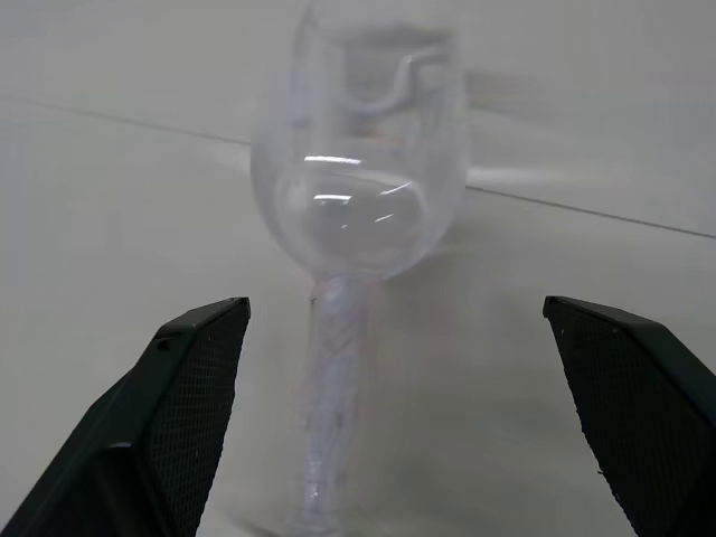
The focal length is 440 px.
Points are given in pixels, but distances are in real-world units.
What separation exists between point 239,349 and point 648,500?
79mm

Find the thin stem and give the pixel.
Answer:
(333, 370)

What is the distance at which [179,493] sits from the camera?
0.07 m

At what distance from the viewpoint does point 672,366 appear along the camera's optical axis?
65mm

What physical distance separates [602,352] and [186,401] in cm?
7.3

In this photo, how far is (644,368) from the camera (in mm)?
68

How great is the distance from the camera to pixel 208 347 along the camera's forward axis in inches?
3.08

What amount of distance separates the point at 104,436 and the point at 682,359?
0.277 ft

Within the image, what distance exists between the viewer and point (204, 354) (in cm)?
7.6

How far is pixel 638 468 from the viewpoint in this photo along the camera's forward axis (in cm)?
7.0

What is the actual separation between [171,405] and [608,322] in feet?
0.24

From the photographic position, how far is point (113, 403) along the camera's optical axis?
62 mm

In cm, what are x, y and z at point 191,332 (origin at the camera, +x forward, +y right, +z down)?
(7.4, -2.7, 1.1)

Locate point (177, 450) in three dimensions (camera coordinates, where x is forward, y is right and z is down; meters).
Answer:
(0.064, -0.026, 0.027)

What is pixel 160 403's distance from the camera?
61mm
